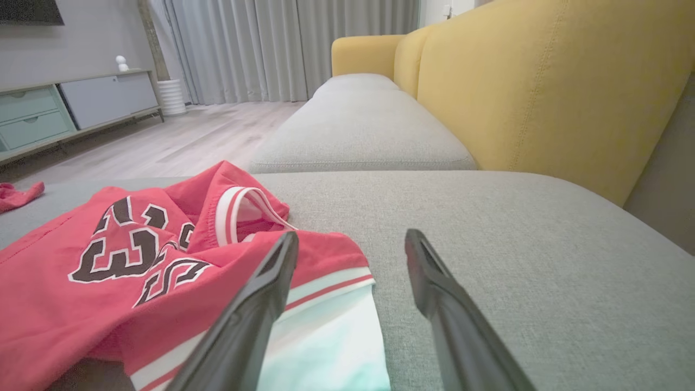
Let me know the depth of the spot at 378,377. Report lengths in m.
=> 0.156 m
Tell me the depth offset from the spot at 286,323 to the spot at 362,67. Report lengths in m.
=> 2.392 m
closer one? the spot at 599,63 / the spot at 87,14
=> the spot at 599,63
What's the camera depth reading for the spot at 510,295, in m?
=> 0.210 m
Taking 0.24 m as the threshold, is the spot at 182,323 beyond it from the camera?
=> no
